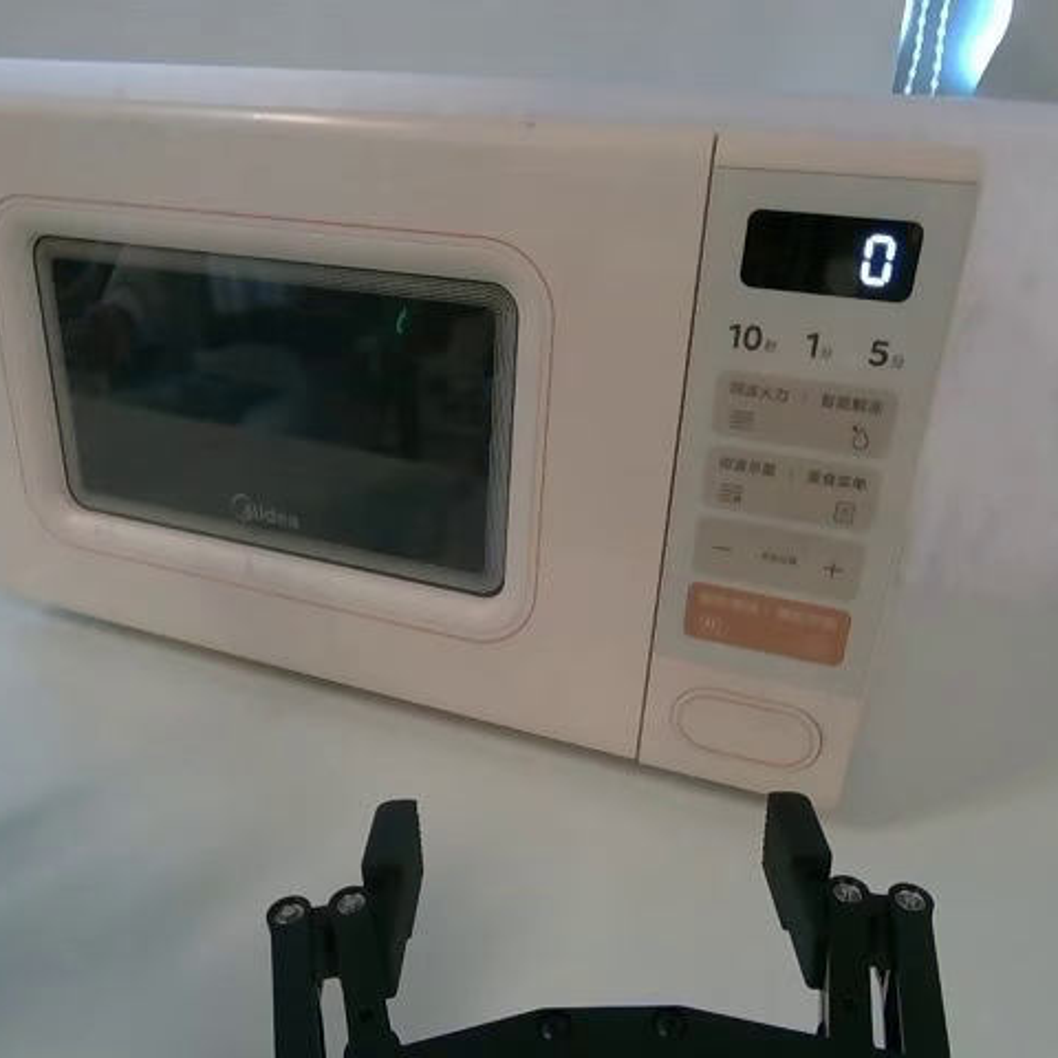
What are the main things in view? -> A microwave, a white surface and a black gripper
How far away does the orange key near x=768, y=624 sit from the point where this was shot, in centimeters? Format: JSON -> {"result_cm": 31.7}
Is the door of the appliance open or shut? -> Shut
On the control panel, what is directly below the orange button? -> A pale, oval-shaped button is directly below the orange one.
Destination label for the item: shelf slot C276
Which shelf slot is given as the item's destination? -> The item's destination is shelf slot C276.
